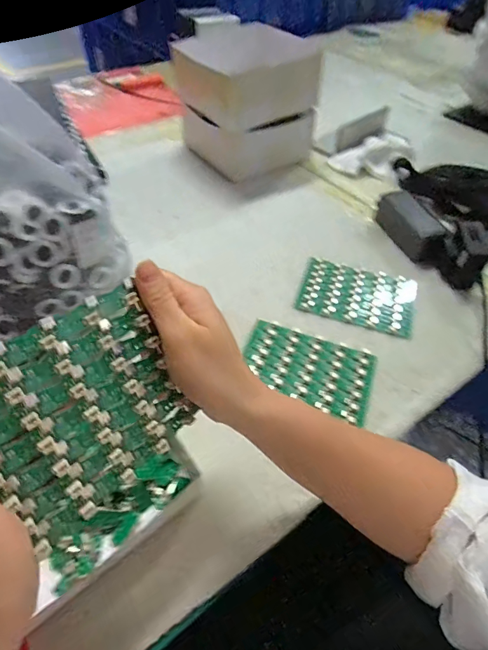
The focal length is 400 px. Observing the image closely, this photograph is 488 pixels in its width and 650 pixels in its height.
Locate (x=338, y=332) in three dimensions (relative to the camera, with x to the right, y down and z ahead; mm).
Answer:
(125, 11, 530)

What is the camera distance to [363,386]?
0.473 meters

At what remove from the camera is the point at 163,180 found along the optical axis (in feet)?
2.469

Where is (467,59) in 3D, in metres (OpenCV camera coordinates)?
(0.527, -0.626, 0.943)

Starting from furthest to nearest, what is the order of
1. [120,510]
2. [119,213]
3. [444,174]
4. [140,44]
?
1. [140,44]
2. [444,174]
3. [119,213]
4. [120,510]

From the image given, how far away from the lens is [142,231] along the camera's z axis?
63.2 cm

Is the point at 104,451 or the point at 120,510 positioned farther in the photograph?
the point at 120,510

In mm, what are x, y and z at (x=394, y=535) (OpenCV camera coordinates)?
(125, 174, 332)

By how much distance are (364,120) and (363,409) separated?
647 millimetres

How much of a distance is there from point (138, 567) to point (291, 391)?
0.231 meters

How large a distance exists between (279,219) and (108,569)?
54.2 centimetres

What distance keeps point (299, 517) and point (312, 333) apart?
22.6 centimetres

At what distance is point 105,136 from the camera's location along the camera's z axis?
828 mm

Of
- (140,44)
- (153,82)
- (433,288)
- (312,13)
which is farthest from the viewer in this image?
(140,44)

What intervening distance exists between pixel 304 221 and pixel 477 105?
0.671 meters

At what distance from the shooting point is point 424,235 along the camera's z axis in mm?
617

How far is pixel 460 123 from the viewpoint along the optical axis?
3.231 ft

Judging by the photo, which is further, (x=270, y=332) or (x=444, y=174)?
(x=444, y=174)

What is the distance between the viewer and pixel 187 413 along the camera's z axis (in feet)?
1.001

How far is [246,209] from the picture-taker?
698 millimetres

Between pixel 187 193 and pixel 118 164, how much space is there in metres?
0.167

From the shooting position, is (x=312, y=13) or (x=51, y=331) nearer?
(x=51, y=331)

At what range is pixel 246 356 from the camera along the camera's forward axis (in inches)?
19.35
